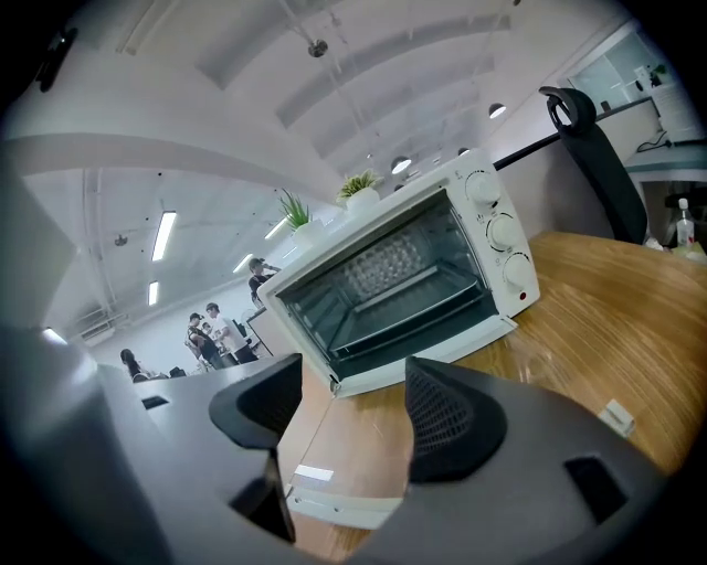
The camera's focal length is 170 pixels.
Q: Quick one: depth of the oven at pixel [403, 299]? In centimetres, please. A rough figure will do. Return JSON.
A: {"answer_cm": 42}
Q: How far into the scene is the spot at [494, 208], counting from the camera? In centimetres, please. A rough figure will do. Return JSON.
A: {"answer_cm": 17}
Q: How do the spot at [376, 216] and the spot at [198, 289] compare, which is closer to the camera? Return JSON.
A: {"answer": "spot at [376, 216]"}
